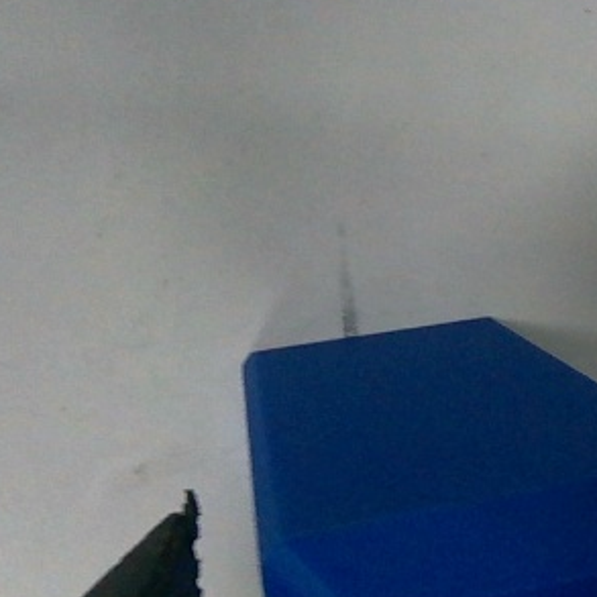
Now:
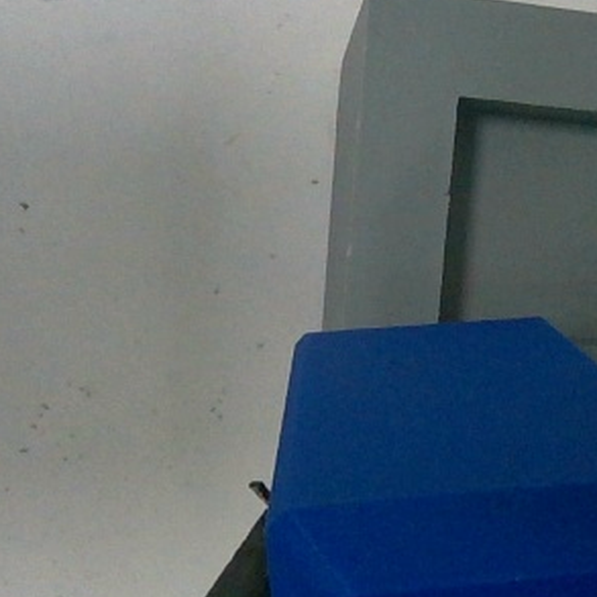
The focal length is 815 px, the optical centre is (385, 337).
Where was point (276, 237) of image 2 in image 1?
out of view
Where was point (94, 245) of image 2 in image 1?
out of view
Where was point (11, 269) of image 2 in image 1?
out of view
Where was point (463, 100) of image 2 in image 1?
out of view
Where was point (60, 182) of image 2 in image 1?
out of view
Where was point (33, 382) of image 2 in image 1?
out of view
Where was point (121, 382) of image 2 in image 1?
out of view
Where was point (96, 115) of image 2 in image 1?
out of view
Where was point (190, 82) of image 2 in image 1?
out of view
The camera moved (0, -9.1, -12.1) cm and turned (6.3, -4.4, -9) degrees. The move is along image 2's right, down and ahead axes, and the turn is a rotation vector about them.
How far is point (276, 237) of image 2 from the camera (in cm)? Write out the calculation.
Match in image 1: out of view, so can't triangulate
Estimated depth ≈ 22.2 cm
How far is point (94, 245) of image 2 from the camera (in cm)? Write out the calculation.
Match in image 1: out of view, so can't triangulate
Estimated depth ≈ 21.6 cm
